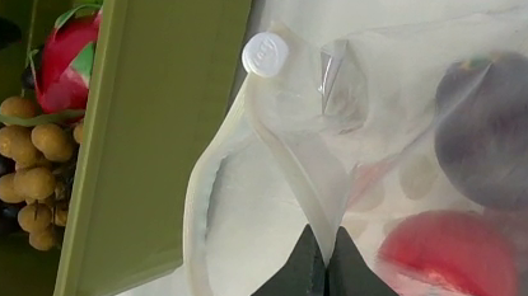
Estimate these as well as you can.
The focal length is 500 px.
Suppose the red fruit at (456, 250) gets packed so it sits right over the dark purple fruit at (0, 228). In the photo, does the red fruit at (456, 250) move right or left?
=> left
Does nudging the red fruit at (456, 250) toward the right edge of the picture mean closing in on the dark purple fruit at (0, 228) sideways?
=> no
